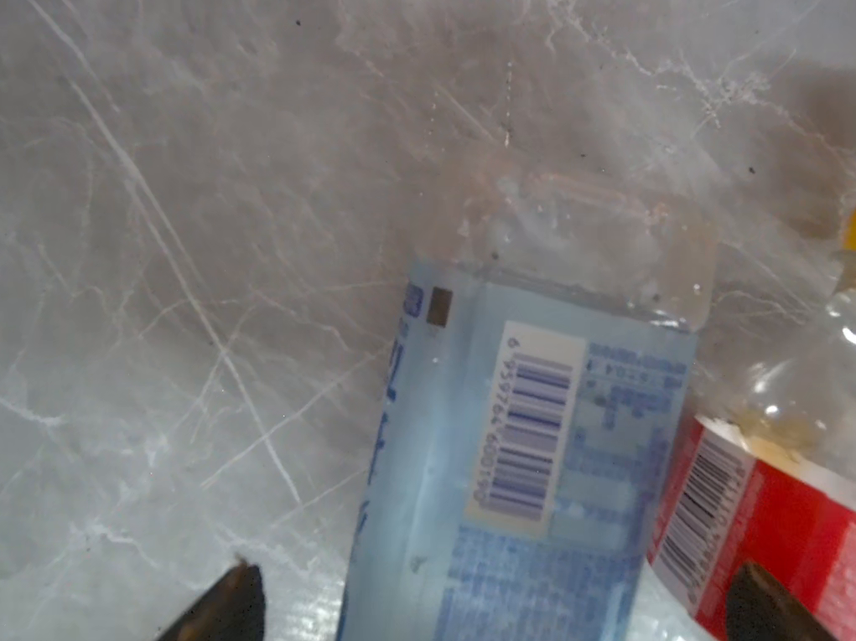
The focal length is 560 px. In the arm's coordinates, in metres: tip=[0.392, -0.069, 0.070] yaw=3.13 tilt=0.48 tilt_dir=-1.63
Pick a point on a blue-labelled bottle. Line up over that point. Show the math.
Blue-labelled bottle: pixel (526, 441)
Where the gripper would land: (492, 593)
Offset right in the picture ≈ 0.006 m
Offset up in the picture ≈ 0.025 m
Picture right, in the arm's axes = (cos(yaw), sin(yaw)) = (cos(3.13), sin(3.13)) = (-1.000, 0.012)
Picture up, in the arm's axes = (-sin(yaw), cos(yaw)) = (-0.012, -1.000)
Move = offset right · picture right + offset up · picture up = 0.006 · (-1.000, 0.012) + 0.025 · (-0.012, -1.000) = (-0.006, -0.025) m
Target = tip + move = (0.392, -0.069) + (-0.006, -0.025) = (0.386, -0.094) m
Length of the move = √((-0.006)² + (-0.025)²) = 0.026 m
Already lined up (within 0.02 m)? 0.026 ≥ 0.02, so no
